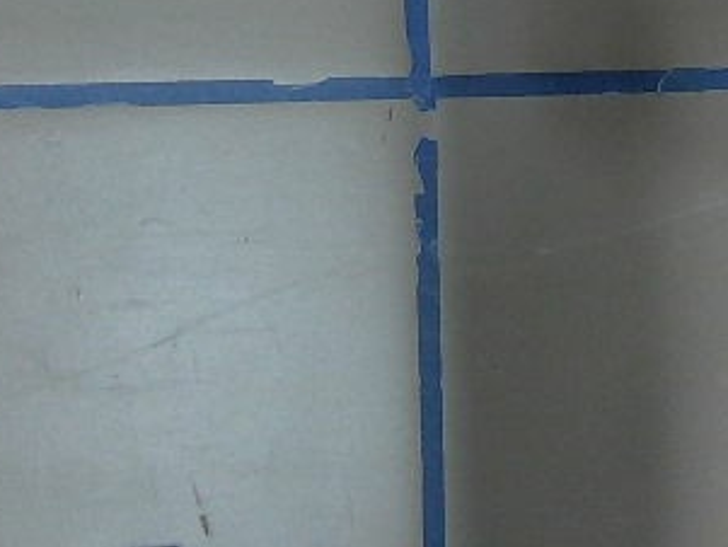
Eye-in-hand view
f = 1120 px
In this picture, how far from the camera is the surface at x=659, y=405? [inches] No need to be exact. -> 20 inches
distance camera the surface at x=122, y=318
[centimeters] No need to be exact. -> 50 centimeters
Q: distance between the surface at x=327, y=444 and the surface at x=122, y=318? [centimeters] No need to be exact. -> 11 centimeters
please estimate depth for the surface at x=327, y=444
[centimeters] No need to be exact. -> 51 centimeters
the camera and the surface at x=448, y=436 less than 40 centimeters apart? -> no
